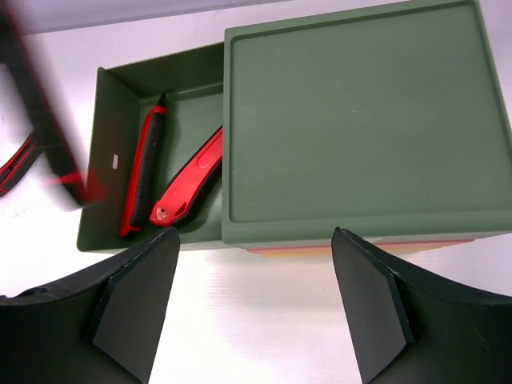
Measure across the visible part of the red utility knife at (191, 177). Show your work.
True size ≈ 2.9 cm
Edge pixels: (180, 170), (204, 186)
Size in pixels = √((204 − 180)² + (186 − 170)²) = 29 px
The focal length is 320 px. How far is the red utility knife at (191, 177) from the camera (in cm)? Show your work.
Distance = focal length × true size / size in pixels = 320 × 2.9 / 29 = 32.0 cm
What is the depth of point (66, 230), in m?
0.499
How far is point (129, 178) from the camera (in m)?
0.327
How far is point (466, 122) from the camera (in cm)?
21.4
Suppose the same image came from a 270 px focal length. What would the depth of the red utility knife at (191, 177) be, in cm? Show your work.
Distance = focal length × true size / size in pixels = 270 × 2.9 / 29 = 27.0 cm
